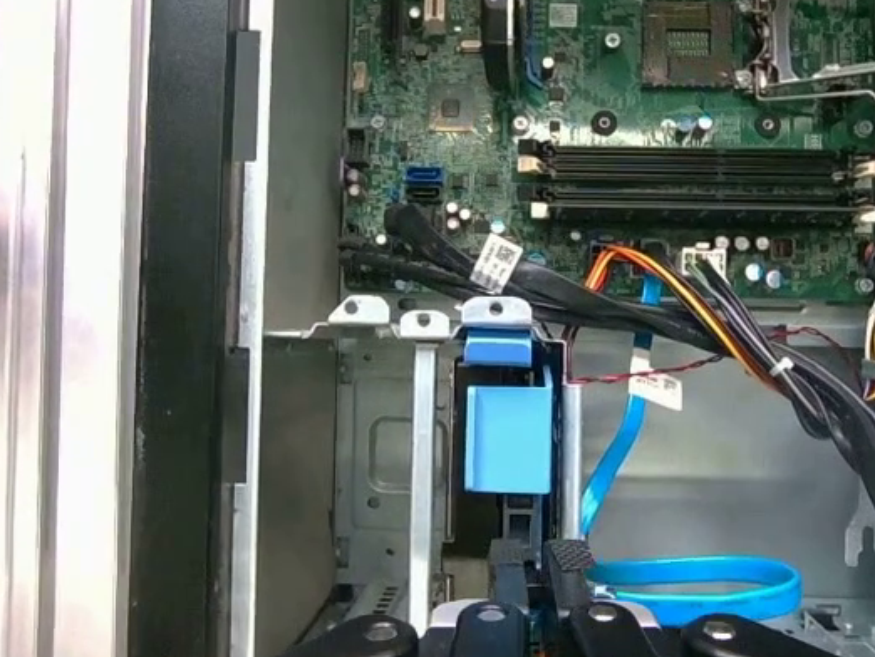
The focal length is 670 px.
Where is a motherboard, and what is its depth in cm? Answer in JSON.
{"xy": [550, 71], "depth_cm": 30.0}
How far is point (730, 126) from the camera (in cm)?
30.4
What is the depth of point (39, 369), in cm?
33.3
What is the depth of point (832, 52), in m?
0.302
